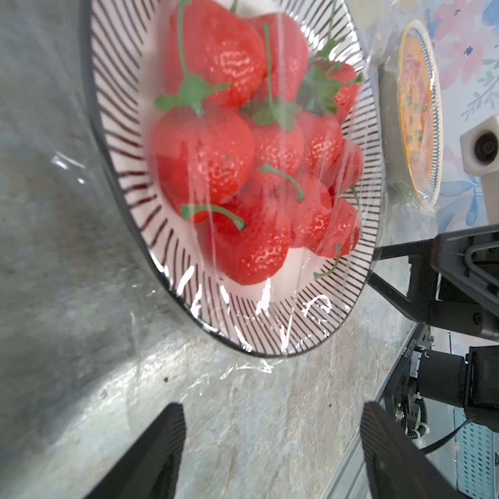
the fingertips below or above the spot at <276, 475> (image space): above
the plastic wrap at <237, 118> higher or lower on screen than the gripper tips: higher
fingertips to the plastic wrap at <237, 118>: 0.5 inches left, 3.3 inches up, 2.0 inches forward
